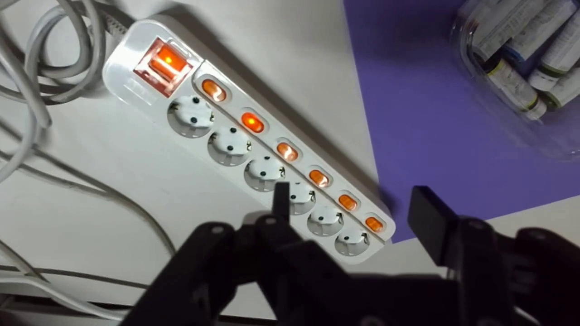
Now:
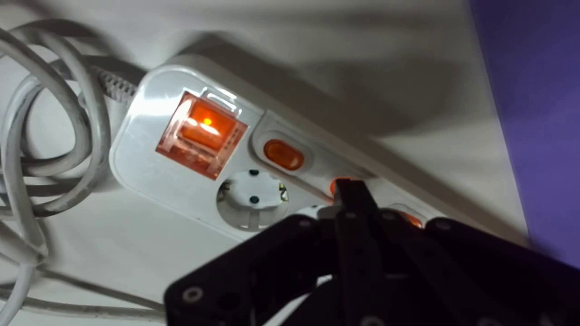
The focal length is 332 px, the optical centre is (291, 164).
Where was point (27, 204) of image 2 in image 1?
[38, 94]
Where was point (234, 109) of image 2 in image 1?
[186, 55]
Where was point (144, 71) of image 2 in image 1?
[133, 20]
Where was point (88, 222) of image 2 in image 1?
[75, 119]
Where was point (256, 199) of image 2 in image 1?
[195, 120]
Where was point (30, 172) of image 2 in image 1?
[42, 73]
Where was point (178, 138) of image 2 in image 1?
[149, 66]
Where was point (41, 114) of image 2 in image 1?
[57, 35]
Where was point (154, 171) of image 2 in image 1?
[130, 84]
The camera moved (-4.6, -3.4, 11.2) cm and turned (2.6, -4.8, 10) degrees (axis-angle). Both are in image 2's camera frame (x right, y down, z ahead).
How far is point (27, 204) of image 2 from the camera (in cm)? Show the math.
Match in image 1: (38, 94)
Lens distortion: small
Without the rotation = (38, 94) rotated by (-2.6, 4.8, -10) degrees = (74, 153)
Disparity in y = 153 - 204 = -51 px
Pixels from centre = 153 - 164 = -11 px
Depth = (focal length * move down - pixels from centre * move ahead) / disparity = (332 * (-3.4) - (-11) * 11.2) / (-51) = (-1128.8 - (-123.2)) / (-51) = -1005.6 / (-51) = 19.7 cm
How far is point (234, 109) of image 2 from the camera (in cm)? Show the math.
Match in image 1: (186, 55)
Lens distortion: small
Without the rotation = (186, 55) rotated by (-2.6, 4.8, -10) degrees = (202, 90)
Disparity in x = 202 - 234 = -32 px
Pixels from centre = 202 - 291 = -89 px
Depth = (focal length * move right - pixels from centre * move ahead) / disparity = (332 * (-4.6) - (-89) * 11.2) / (-32) = (-1527.2 - (-996.8)) / (-32) = -530.4 / (-32) = 16.6 cm
